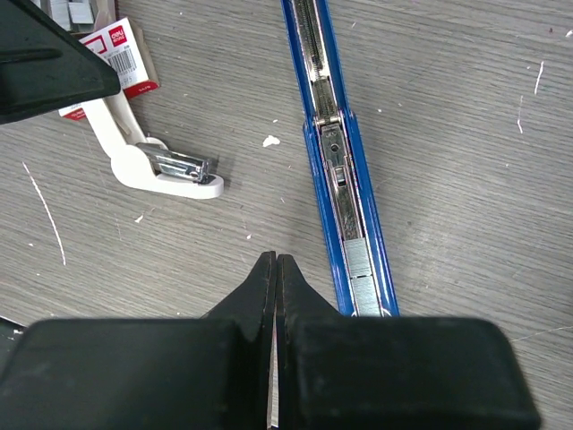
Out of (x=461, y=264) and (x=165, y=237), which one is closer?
(x=461, y=264)

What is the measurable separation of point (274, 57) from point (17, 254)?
0.786 ft

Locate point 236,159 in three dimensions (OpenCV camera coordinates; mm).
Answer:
(-29, -39, 226)

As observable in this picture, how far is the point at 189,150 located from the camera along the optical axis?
23.0cm

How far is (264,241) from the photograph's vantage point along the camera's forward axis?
0.759 feet

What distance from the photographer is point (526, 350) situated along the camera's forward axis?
0.214 metres

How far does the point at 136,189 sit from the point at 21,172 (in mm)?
92

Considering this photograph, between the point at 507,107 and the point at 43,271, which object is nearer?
the point at 507,107

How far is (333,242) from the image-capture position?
0.676ft

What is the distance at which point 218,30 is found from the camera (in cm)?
21.6

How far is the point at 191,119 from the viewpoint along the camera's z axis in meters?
0.227

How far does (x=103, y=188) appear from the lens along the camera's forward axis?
24.5 cm

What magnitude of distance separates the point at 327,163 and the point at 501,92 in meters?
0.107

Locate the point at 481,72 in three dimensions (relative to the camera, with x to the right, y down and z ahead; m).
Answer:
(0.112, -0.082, 0.195)

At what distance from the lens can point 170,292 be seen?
9.78 inches

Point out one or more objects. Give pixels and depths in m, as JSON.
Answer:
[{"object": "ribbed grey strip", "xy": [363, 274], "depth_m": 0.195}]

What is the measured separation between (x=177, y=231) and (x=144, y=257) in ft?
0.107
